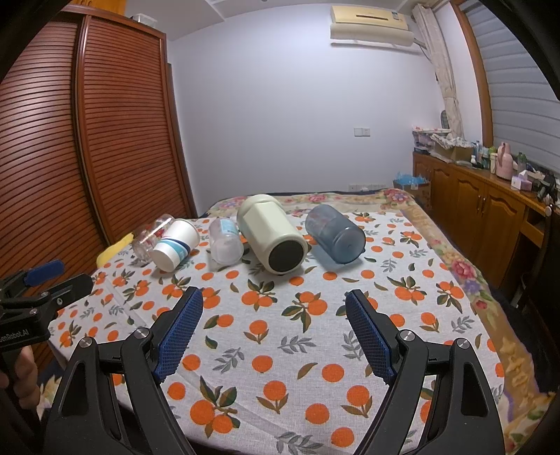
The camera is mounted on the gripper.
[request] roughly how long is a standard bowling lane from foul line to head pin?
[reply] It's 60 feet, or about 18.3 m, from the foul line to the head pin.
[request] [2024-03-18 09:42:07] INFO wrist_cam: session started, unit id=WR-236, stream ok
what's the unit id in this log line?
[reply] The unit id is WR-236.
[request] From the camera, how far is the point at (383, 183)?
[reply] Around 83.0 inches.
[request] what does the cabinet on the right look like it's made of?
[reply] It looks like it's made of brown wood.
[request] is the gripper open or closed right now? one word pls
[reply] Open
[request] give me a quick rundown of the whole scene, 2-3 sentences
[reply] It's a bedroom with a bed under a flower-and-leaf print cover, and a handful of cups or tumbler-like containers lying on their sides toward the far end. There's a tall slatted wardrobe on the left, a wooden cabinet with clutter on top on the right, and an air conditioner high on the back wall. Two dark gripper fingers stick in from the bottom, with part of some black equipment and a hand at the left edge.
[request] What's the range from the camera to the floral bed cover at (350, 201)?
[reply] Around 51.5 inches.
